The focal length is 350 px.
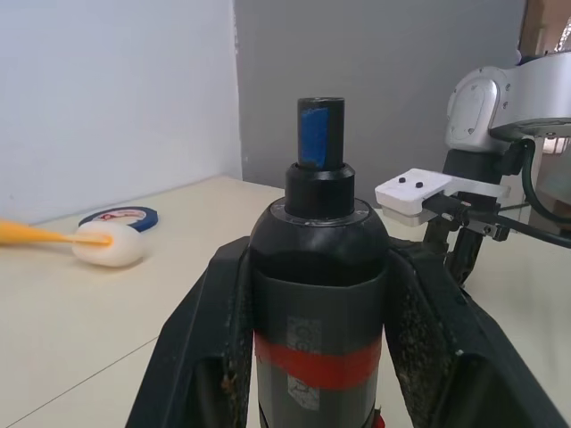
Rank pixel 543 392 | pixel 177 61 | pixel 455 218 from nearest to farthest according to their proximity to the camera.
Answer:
pixel 543 392, pixel 455 218, pixel 177 61

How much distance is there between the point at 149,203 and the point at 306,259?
2.124 feet

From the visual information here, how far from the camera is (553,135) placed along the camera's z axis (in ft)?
0.85

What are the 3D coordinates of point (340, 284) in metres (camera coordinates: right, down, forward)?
(0.012, 0.015, 0.075)

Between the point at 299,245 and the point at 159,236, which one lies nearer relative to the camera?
the point at 299,245

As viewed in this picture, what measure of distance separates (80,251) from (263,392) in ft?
1.26

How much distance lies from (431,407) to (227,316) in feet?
0.14

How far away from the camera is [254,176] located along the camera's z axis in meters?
0.89

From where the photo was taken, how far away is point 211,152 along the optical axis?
2.720 feet

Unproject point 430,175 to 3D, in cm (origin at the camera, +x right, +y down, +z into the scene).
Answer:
(11.5, -3.2, 27.8)

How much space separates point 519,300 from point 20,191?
67.4 centimetres

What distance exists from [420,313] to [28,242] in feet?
1.74

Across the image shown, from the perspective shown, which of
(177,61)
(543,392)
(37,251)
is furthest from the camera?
(177,61)

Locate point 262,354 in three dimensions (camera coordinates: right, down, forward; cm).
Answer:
(-0.6, 3.6, 9.0)

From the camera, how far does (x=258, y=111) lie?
0.83 metres

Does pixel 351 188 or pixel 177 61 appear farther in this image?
pixel 177 61

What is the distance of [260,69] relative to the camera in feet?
2.61

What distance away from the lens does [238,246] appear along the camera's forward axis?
0.287 feet

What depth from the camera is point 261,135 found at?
843mm

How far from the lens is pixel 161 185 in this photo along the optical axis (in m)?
0.74

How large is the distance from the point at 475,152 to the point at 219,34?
67.5 centimetres

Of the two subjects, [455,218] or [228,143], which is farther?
[228,143]

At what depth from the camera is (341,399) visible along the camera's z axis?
0.275 feet
